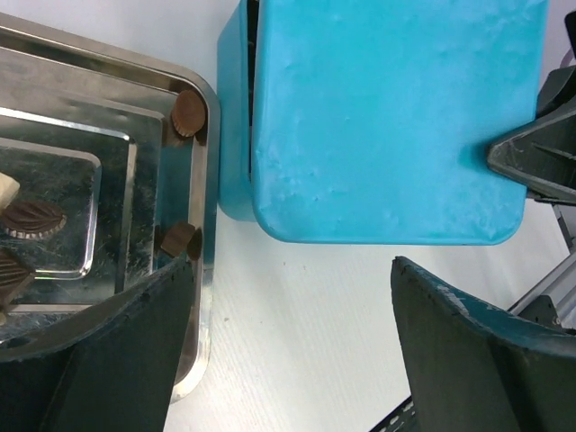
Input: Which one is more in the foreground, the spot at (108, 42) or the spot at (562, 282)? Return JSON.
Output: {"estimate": "spot at (108, 42)"}
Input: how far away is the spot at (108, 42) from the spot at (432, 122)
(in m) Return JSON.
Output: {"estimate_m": 0.252}
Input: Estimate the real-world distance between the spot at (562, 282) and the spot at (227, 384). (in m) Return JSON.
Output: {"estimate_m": 0.517}
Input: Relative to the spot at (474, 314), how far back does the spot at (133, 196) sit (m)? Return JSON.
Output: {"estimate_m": 0.201}
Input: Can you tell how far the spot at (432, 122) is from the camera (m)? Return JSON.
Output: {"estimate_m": 0.239}
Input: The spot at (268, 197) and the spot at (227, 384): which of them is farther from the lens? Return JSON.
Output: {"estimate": "spot at (227, 384)"}
